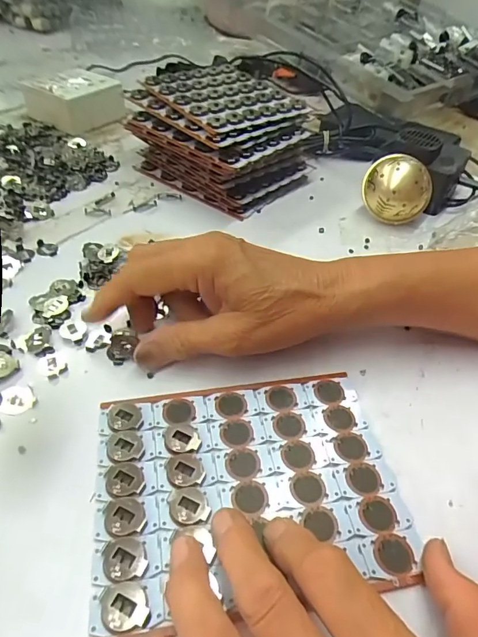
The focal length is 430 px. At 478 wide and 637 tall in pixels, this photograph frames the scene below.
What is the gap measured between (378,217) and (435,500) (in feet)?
0.862

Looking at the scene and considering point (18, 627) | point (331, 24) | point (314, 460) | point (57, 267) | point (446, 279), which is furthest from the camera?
point (331, 24)

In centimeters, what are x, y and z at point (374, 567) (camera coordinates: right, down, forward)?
(6.1, 11.2, 19.4)

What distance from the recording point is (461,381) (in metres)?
0.279

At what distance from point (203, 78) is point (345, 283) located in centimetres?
31.8

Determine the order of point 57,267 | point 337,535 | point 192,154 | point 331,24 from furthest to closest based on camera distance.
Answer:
point 331,24, point 192,154, point 57,267, point 337,535

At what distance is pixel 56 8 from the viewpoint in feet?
2.576

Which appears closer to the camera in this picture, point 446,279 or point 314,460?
point 314,460

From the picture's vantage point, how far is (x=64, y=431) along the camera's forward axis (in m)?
0.236

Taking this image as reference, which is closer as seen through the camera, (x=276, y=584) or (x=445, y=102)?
(x=276, y=584)

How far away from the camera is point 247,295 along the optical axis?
0.238 m

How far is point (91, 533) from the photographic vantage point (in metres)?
0.199

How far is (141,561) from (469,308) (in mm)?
230

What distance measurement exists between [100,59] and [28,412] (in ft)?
2.256

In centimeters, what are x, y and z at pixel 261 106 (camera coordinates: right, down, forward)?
(2.1, -19.6, 39.8)

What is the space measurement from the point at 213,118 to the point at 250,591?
1.136 feet

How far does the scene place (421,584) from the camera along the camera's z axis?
0.625 ft

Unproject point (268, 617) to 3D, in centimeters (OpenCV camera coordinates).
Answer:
(1.0, 10.1, 14.5)

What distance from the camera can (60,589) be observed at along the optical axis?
0.604 ft

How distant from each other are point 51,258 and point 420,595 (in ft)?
1.062

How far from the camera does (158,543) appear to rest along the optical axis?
197mm

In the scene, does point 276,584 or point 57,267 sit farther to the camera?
point 57,267

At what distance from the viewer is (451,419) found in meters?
0.257
